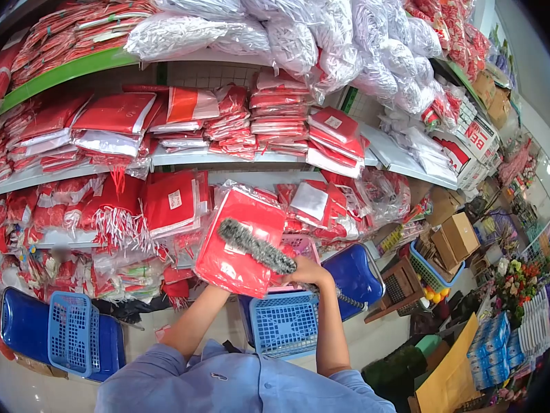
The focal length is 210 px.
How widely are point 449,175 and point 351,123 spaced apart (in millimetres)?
898

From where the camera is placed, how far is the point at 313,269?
445 millimetres

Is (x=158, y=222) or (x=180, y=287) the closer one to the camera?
(x=158, y=222)

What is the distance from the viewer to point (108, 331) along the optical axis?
2.212ft

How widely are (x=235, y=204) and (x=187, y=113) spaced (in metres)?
0.268

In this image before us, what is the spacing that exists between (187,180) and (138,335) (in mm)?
1131

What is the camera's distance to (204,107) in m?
0.482

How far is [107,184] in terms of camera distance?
2.288 ft

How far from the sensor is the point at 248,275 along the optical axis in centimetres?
45.5

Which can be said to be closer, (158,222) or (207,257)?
(207,257)

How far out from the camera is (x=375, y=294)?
0.872m

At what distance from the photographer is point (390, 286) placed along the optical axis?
1324mm

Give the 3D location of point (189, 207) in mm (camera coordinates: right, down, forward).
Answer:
(-318, 4, 745)

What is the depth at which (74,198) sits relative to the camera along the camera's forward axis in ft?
1.786

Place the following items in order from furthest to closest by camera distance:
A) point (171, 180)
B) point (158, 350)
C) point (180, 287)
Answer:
point (180, 287)
point (171, 180)
point (158, 350)

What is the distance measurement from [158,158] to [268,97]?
34.1 centimetres

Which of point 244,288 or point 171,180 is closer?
point 244,288

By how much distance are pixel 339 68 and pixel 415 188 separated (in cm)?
145.4

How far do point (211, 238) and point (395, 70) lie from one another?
24.62 inches

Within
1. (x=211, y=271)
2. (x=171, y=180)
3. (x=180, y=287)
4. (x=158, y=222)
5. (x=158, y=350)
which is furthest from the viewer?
(x=180, y=287)

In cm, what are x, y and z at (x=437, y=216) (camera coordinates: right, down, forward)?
(160.6, 9.3, 162.1)

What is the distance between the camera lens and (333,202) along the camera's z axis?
3.412 feet

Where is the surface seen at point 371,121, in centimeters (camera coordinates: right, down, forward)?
(60.1, -51.7, 112.9)
